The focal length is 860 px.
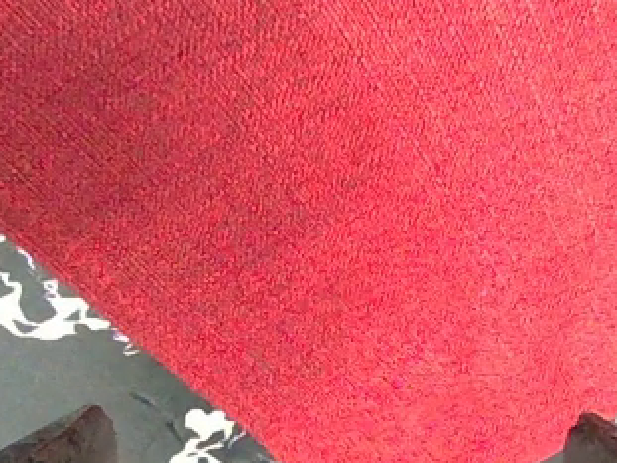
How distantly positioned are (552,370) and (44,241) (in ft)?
0.45

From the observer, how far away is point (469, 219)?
19.1 centimetres

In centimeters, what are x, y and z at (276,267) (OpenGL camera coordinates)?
(-0.7, -0.8, -18.6)

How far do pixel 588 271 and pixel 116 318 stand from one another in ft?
0.37

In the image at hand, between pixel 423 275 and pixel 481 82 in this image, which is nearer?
pixel 481 82

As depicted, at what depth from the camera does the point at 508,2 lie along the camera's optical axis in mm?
162

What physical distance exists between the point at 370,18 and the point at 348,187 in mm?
36

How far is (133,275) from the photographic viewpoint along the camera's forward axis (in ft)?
0.58

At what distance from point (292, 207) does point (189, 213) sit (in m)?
0.02

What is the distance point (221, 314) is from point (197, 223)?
25 millimetres

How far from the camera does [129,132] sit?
0.521 ft

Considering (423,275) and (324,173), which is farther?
(423,275)

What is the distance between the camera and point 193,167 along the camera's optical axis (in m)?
0.17

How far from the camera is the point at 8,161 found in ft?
0.51

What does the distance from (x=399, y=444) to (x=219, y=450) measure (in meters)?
0.05

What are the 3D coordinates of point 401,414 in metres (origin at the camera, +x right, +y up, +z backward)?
(0.025, -0.049, -0.226)

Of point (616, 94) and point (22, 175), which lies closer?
point (22, 175)

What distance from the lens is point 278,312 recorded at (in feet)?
0.64

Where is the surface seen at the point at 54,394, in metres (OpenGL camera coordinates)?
(-0.057, -0.037, -0.193)

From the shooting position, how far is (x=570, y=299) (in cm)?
21.4

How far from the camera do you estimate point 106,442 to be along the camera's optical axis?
14.1 centimetres
